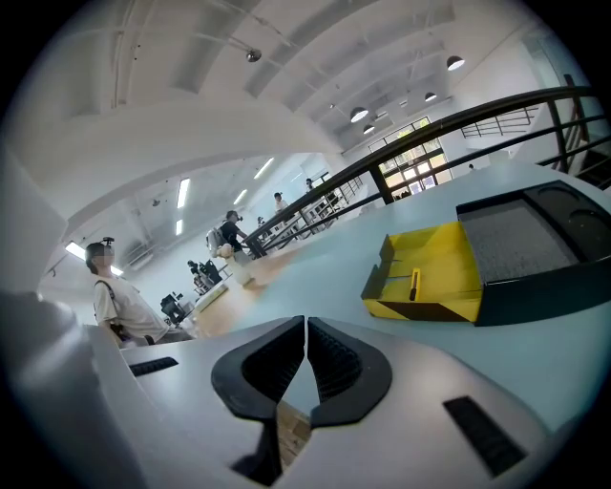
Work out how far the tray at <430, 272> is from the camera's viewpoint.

0.214 meters.

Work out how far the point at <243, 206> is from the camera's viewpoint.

5.406 meters.

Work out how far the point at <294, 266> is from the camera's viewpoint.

0.670 meters.

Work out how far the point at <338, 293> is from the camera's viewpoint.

0.339 meters.

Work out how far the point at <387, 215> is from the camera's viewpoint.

0.556 meters.

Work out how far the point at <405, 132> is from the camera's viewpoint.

3.898 meters.

